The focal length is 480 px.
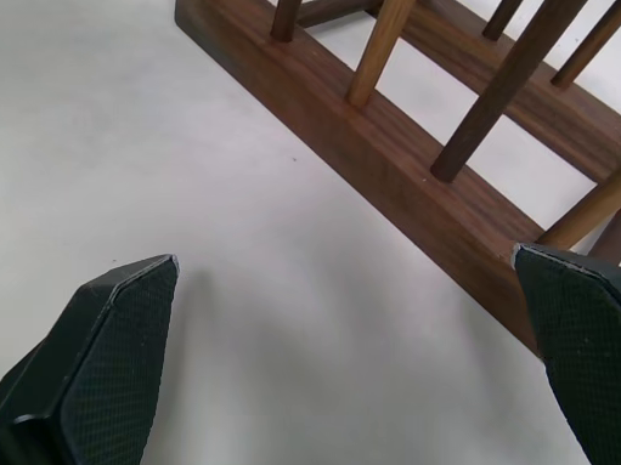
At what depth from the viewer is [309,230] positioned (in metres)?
0.152

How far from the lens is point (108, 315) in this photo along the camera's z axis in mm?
69

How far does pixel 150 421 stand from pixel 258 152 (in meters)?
0.105

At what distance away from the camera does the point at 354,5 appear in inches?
8.86

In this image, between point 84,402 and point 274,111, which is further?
point 274,111

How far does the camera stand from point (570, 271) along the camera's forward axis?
8.3 centimetres

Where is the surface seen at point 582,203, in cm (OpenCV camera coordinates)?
(6.8, -0.7, 12.1)

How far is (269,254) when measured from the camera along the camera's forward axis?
14.0cm

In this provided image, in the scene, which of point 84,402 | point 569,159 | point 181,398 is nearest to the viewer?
point 84,402

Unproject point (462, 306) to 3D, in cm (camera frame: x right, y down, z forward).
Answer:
(4.7, 2.3, 15.0)

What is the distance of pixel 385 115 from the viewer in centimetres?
16.1

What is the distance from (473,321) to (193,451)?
9.0 centimetres

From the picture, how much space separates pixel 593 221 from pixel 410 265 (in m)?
0.053

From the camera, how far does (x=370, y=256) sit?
0.498ft

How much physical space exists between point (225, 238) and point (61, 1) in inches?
5.02

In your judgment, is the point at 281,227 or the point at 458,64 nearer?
the point at 281,227

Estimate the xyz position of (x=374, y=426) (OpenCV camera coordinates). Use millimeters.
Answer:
(16, 47, 115)

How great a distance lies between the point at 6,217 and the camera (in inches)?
4.83

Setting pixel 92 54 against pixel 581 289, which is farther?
pixel 92 54

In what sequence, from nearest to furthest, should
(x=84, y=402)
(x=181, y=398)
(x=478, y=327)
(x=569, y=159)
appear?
(x=84, y=402)
(x=181, y=398)
(x=478, y=327)
(x=569, y=159)

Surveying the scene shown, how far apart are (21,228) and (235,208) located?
59mm

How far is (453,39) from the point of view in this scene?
0.743ft

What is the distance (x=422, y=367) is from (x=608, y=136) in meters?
0.143
